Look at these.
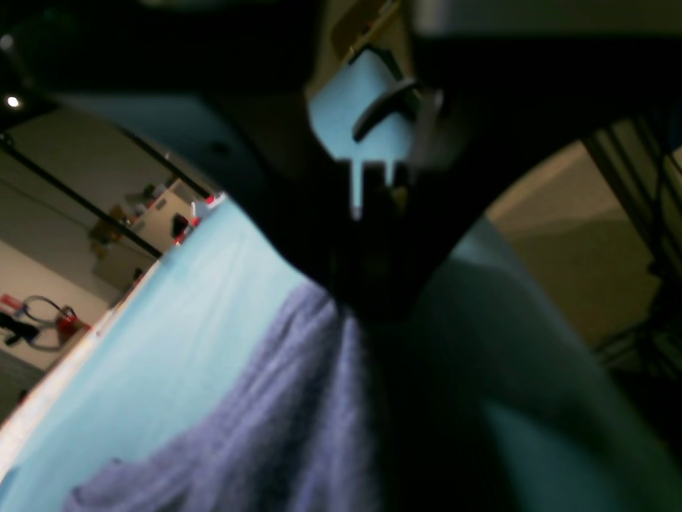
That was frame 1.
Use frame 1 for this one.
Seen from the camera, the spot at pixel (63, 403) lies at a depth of 528mm.
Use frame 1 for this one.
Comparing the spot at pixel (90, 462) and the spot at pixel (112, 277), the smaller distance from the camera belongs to the spot at pixel (90, 462).
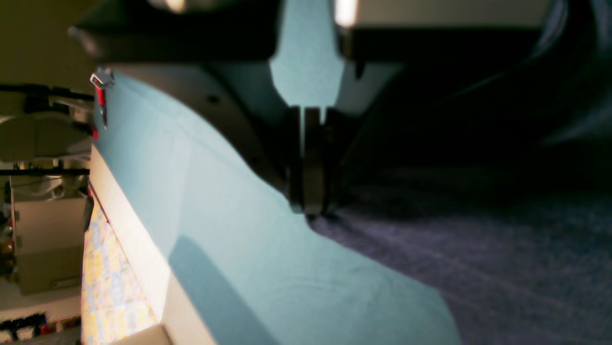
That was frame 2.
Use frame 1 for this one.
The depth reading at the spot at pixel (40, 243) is 3505mm.
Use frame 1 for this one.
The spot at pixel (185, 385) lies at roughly 219mm from the camera.
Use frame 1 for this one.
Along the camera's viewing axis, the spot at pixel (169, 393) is 229mm out.
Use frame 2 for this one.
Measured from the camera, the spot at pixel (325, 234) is 222mm away.
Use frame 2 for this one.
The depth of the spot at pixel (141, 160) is 512mm.
